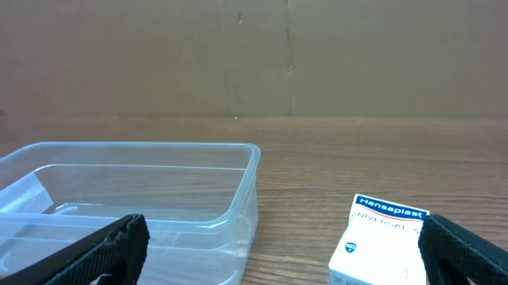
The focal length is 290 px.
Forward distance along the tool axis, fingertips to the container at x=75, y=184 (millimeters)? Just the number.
249
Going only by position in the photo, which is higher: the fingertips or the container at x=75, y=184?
the container at x=75, y=184
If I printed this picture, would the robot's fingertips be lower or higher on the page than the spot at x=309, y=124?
lower
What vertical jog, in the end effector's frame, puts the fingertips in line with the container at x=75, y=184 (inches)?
down by 6.5
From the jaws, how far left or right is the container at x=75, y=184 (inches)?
left by 11.2
